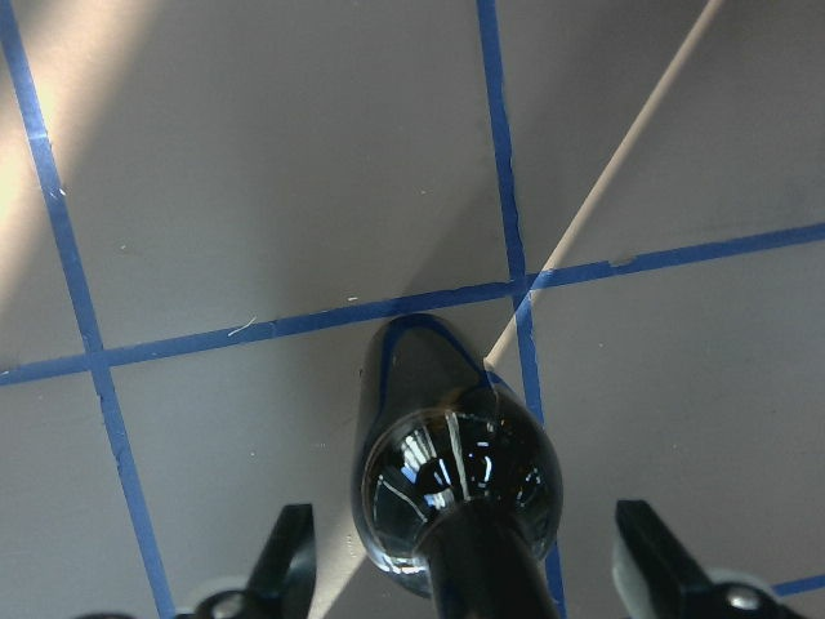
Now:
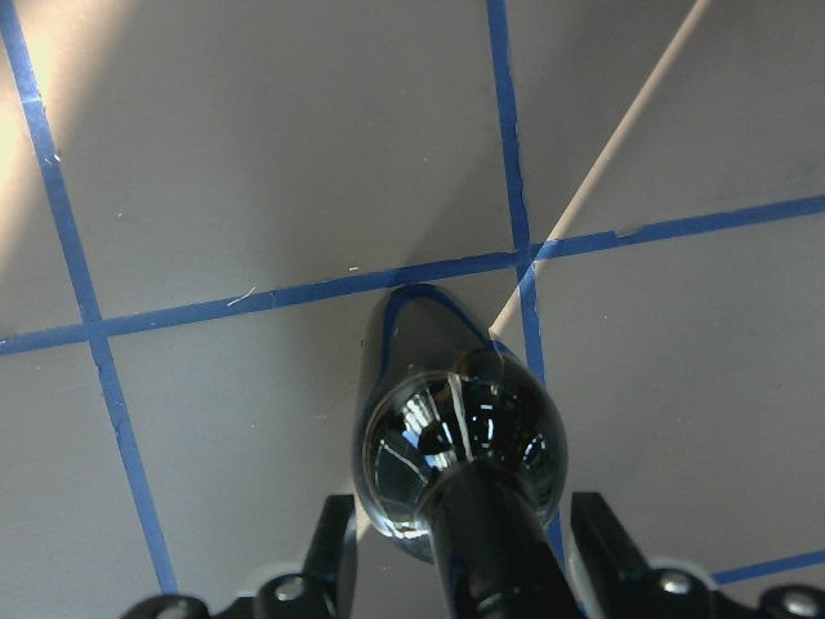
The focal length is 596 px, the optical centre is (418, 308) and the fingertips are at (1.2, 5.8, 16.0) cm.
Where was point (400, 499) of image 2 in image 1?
[398, 536]
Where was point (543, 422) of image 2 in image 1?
[538, 457]
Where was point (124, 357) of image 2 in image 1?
[125, 387]
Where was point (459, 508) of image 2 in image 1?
[456, 547]
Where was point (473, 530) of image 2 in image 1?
[468, 570]
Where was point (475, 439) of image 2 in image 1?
[472, 479]
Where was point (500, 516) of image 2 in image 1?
[496, 555]
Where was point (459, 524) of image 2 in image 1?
[456, 562]
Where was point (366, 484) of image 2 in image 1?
[365, 519]
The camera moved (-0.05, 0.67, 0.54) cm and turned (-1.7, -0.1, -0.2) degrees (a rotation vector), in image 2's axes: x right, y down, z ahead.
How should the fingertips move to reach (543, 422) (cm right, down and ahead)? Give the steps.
Match in image 1: (538, 457)
Lens distortion: small
With the camera's turn undone = (538, 457) rotated by (1.7, 0.1, 0.2) degrees = (538, 439)
Parallax in y = 439 − 422 = 17 px
Pixels from centre = 439 − 308 = 131 px
Depth = (focal length × move down − pixels from centre × move ahead) ÷ parallax = (596 × 0.67 − 131 × 0.54) ÷ 17 = (399.32 − 70.74) ÷ 17 = 328.58 ÷ 17 = 19.3 cm
Right of the camera = (x − centre x) × depth ÷ focal length = (543 − 418) × 19.3 ÷ 596 = 4.0 cm
Down from the camera = (y − centre y) × depth ÷ focal length = (422 − 308) × 19.3 ÷ 596 = 3.7 cm
From the fingertips = (right, down, depth) − fingertips = (4.0, 3.7, 19.3) − (1.2, 5.8, 16.0) = (2.8, -2.1, 3.3) cm
Would closing now pinch that exact spot? no
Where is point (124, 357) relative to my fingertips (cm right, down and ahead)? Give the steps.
Match in image 1: (125, 387)
Lens distortion: small
With the camera's turn undone = (125, 387) rotated by (1.7, 0.1, 0.2) degrees = (127, 368)
Parallax in y = 368 − 357 = 11 px
Pixels from centre = 368 − 308 = 60 px
Depth = (focal length × move down − pixels from centre × move ahead) ÷ parallax = (596 × 0.67 − 60 × 0.54) ÷ 11 = (399.32 − 32.4) ÷ 11 = 366.92 ÷ 11 = 33.4 cm
Right of the camera = (x − centre x) × depth ÷ focal length = (124 − 418) × 33.4 ÷ 596 = -16.5 cm
Down from the camera = (y − centre y) × depth ÷ focal length = (357 − 308) × 33.4 ÷ 596 = 2.7 cm
From the fingertips = (right, down, depth) − fingertips = (-16.5, 2.7, 33.4) − (1.2, 5.8, 16.0) = (-17.7, -3.1, 17.4) cm
Would closing now pinch that exact spot? no
